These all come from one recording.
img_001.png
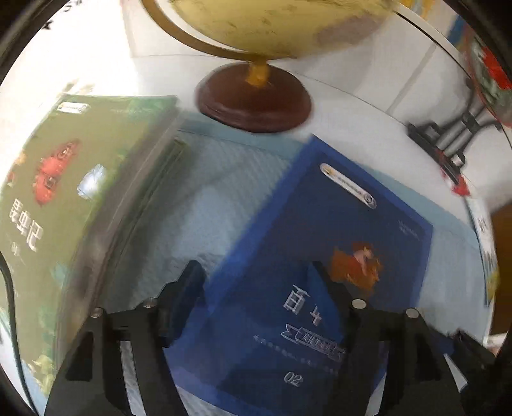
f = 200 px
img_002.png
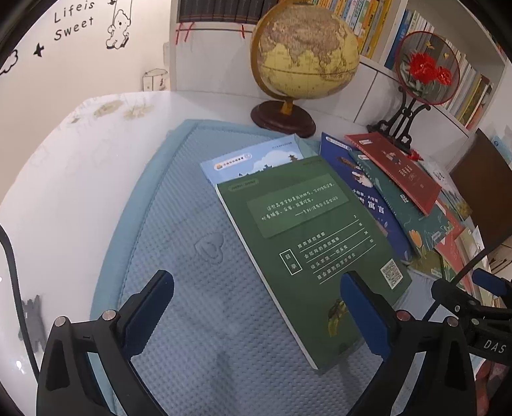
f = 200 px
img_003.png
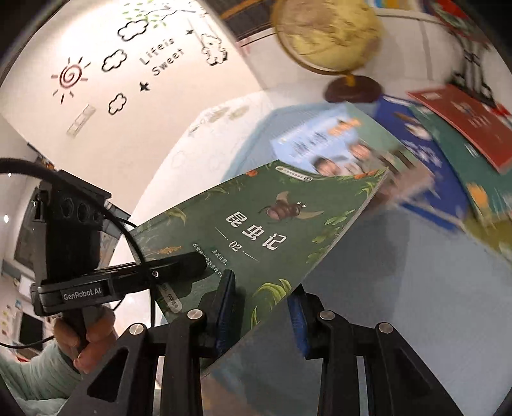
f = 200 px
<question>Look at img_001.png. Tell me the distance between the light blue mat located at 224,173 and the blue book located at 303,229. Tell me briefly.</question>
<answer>Best guess: 7.0 cm.</answer>
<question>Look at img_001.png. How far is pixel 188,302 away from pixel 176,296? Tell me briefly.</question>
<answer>My estimate is 1.1 cm.</answer>
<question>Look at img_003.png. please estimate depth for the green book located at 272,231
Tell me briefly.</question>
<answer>Estimated at 14.9 cm.</answer>
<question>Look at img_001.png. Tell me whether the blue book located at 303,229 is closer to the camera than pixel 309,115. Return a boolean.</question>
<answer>true</answer>
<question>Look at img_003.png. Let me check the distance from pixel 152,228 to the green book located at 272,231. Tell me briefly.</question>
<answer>About 13.4 cm, straight-line.</answer>
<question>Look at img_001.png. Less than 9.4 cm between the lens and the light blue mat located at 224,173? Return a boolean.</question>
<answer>false</answer>
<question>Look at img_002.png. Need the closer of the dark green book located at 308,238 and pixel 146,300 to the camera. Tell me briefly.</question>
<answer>Pixel 146,300, I think.</answer>
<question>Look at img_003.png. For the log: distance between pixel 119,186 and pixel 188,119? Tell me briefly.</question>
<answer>Approximately 78.1 cm.</answer>
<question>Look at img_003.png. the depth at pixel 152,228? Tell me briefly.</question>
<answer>19.4 cm, roughly.</answer>
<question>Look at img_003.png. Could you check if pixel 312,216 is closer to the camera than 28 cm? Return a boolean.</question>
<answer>true</answer>
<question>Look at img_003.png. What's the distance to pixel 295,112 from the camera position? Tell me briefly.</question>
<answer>The depth is 36.2 cm.</answer>
